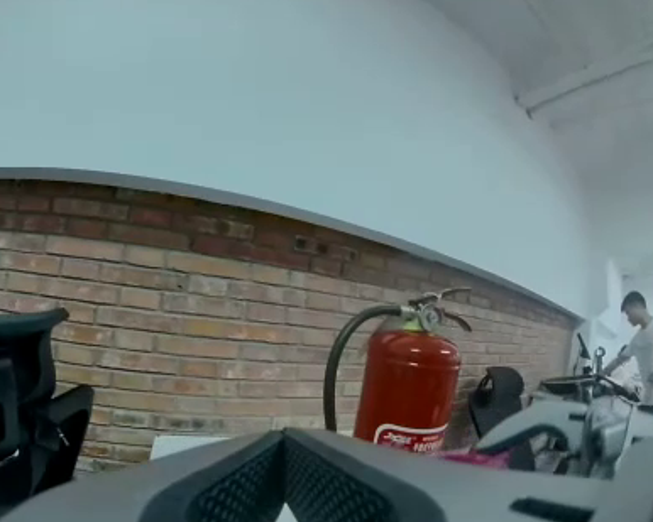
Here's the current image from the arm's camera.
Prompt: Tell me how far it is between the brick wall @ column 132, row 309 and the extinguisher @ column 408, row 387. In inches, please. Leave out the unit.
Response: 26.6

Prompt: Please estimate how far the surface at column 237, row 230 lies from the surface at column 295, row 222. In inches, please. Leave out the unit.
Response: 7.3

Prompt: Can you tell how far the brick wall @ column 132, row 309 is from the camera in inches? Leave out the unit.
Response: 21.8

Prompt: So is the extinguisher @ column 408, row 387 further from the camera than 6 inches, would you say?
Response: yes

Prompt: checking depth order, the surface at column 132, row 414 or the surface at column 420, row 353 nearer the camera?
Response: surface at column 420, row 353

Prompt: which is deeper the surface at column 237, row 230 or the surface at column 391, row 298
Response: surface at column 391, row 298

